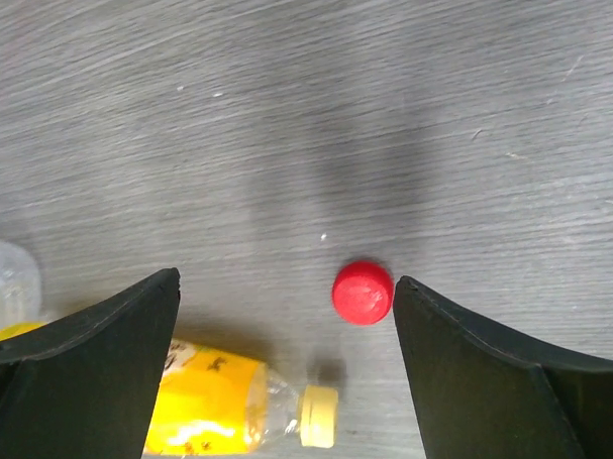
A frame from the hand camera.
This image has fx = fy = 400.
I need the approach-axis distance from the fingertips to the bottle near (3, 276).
7.7 cm
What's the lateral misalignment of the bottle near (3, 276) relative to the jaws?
Left: 20.8 cm
